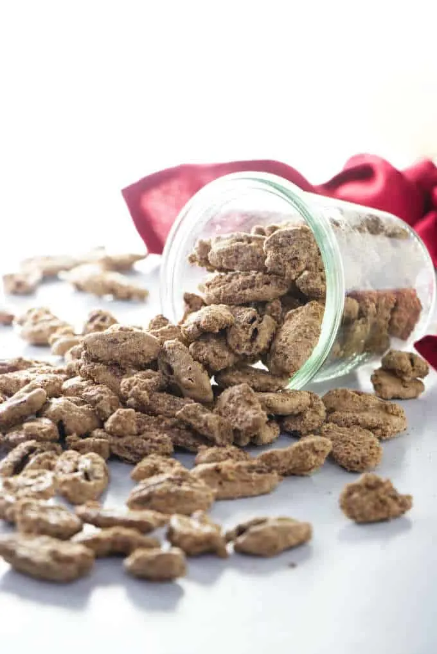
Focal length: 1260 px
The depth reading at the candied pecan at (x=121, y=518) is 18.0in.
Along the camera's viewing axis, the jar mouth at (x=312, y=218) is 21.5in out.
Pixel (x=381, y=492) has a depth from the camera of 18.8in.
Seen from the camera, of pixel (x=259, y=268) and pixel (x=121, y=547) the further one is pixel (x=259, y=268).
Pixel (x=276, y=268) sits 22.1in from the camera.
